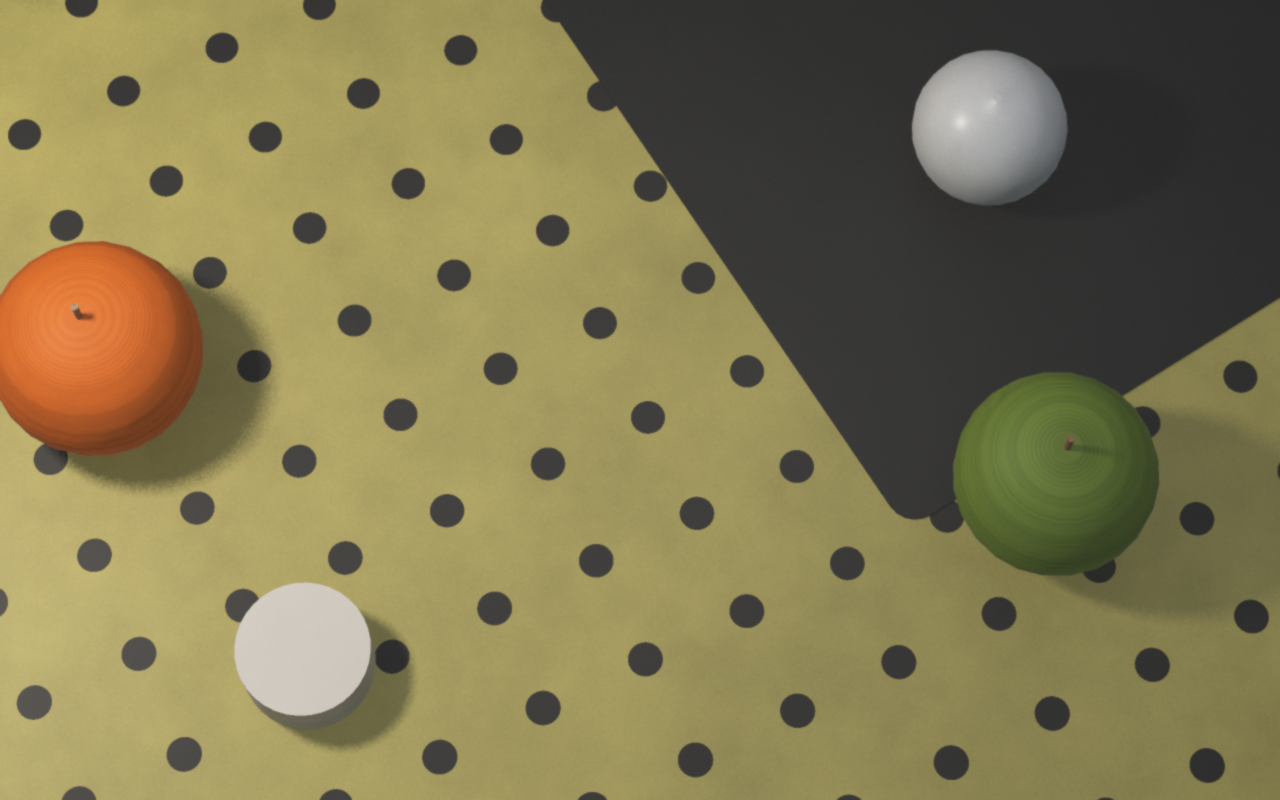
So how far away from us is the ball at (989, 127) in this picture?
A: 543 millimeters
B: 1182 millimeters
B
Camera distance of point (595, 161)?
A: 4018 millimeters
B: 1238 millimeters
C: 2230 millimeters
B
From the camera, how far is the cylinder at (305, 655)?
A: 1157 millimeters
B: 673 millimeters
A
How far is point (1068, 494) from where the picture was taken?
A: 1131 millimeters
B: 555 millimeters
C: 2307 millimeters
A
camera to point (1054, 553) distance pls
A: 4654 millimeters
B: 2305 millimeters
C: 1142 millimeters
D: 9395 millimeters
C
what depth is point (51, 515) at
A: 1196 millimeters
B: 594 millimeters
C: 147 millimeters
D: 295 millimeters
A
Can you measure the ball at (989, 127) to the cylinder at (305, 655)?
A: 195 millimeters
B: 123 millimeters
C: 78 millimeters
D: 308 millimeters
D
Give me the range from the camera to point (1028, 509).
A: 2035 millimeters
B: 1135 millimeters
C: 3651 millimeters
D: 633 millimeters
B
